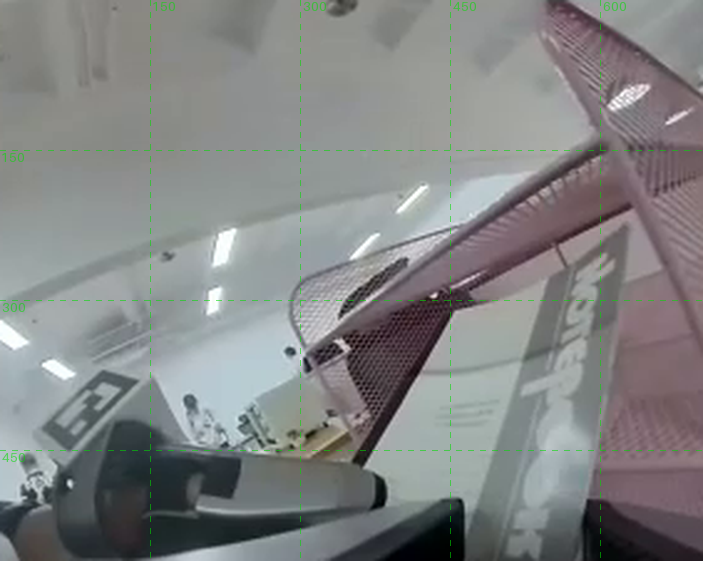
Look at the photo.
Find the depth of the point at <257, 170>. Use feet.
9.9 feet

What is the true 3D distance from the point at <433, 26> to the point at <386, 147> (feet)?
4.3 feet

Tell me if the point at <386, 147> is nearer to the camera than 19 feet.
yes

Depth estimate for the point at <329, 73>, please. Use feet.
10.9 feet

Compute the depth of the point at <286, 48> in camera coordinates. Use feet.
10.4 feet

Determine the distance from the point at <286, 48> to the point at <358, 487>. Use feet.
12.1 feet

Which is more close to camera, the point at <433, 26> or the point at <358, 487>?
the point at <358, 487>

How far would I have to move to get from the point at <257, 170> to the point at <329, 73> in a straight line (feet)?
3.7 feet

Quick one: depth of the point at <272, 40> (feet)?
9.8 feet

